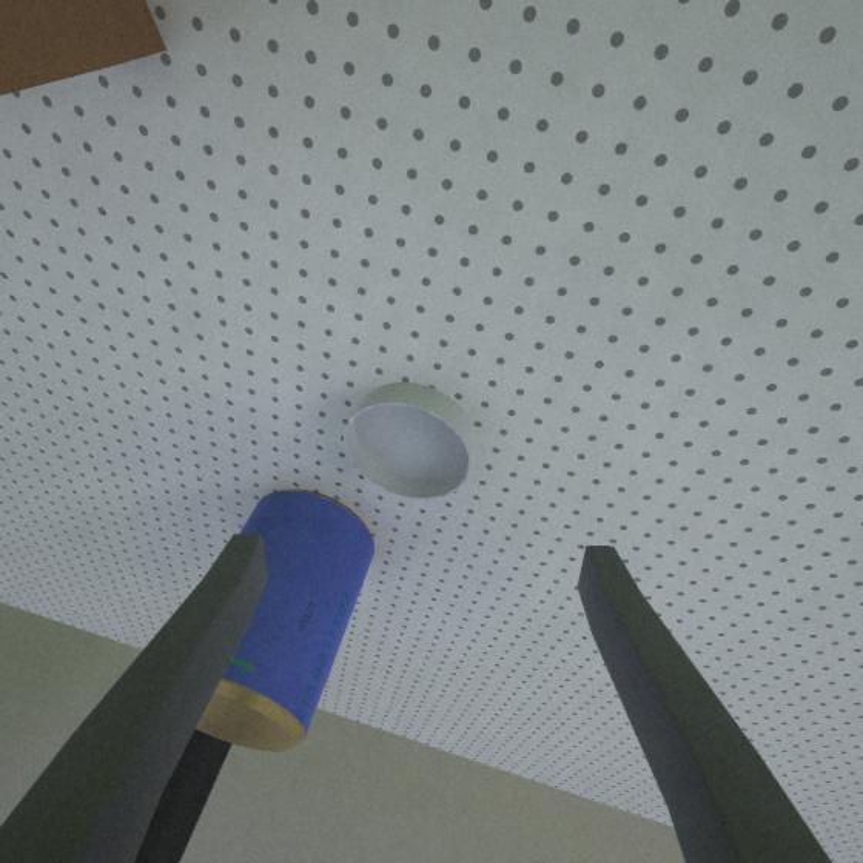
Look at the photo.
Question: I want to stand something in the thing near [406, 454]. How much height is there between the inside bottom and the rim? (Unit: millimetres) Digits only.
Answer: 11

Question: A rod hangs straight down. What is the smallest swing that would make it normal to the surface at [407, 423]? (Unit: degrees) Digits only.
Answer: 0

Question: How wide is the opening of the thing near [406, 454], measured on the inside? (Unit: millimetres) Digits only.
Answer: 56

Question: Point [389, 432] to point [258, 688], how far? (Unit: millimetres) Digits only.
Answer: 120

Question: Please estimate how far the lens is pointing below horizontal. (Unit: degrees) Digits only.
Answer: 46

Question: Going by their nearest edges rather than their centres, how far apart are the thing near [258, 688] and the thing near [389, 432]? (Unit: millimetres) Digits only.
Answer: 43

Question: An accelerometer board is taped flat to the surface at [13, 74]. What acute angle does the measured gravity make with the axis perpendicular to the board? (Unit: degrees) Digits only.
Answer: 90

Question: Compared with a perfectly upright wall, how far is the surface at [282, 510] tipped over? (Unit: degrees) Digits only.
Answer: 0

